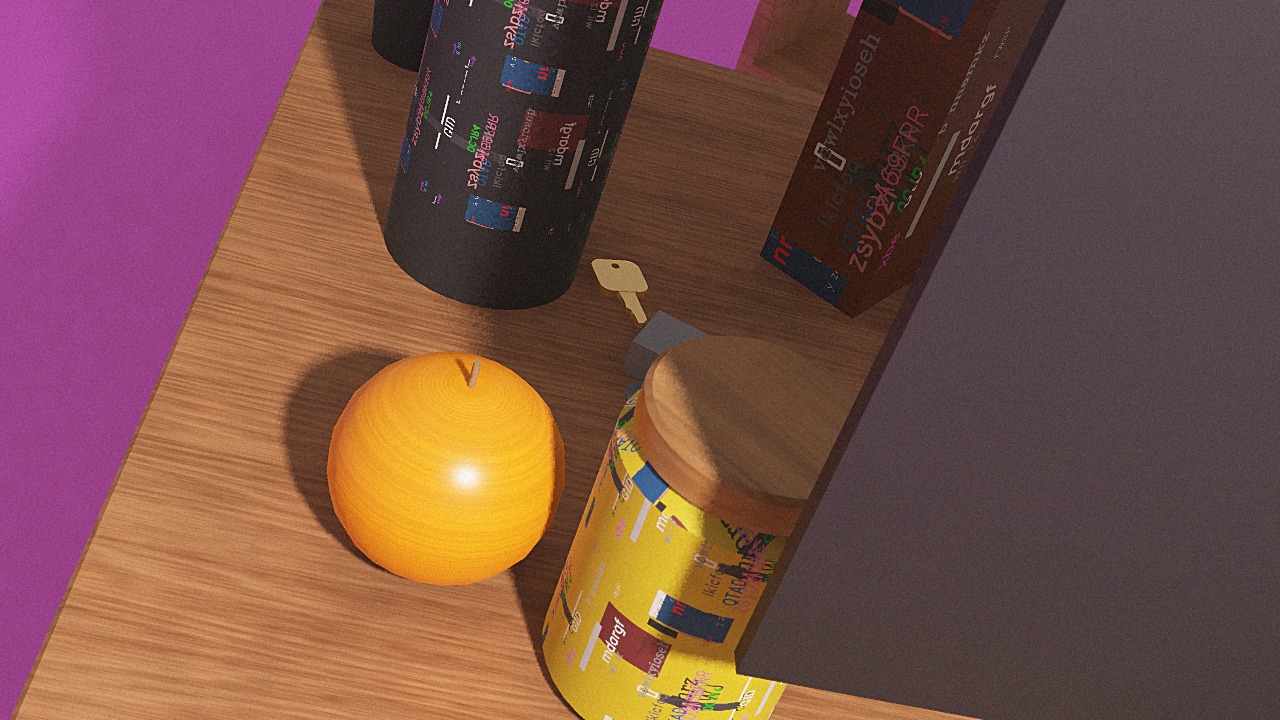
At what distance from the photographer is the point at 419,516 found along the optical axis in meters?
0.49

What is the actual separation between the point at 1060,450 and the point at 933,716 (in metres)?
0.21

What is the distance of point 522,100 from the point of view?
60.1 centimetres

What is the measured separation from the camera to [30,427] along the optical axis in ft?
5.44

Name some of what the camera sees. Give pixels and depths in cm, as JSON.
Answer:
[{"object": "jar", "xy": [690, 531], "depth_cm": 44.0}]

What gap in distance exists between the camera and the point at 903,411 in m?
0.36

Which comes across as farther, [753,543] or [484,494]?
[484,494]

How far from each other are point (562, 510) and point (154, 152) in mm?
1699

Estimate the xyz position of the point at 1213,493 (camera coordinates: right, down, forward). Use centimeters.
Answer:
(13.9, 3.2, 37.7)

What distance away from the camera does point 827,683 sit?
1.369 feet

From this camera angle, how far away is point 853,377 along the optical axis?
70.0cm

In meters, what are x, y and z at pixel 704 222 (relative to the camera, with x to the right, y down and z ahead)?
(0.032, -0.068, 0.769)

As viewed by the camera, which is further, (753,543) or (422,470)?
(422,470)

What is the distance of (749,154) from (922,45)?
0.18 m

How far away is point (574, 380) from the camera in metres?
0.64

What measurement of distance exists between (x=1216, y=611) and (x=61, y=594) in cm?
131.7

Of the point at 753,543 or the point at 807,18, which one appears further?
the point at 807,18

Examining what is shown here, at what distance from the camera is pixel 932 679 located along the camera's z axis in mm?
417
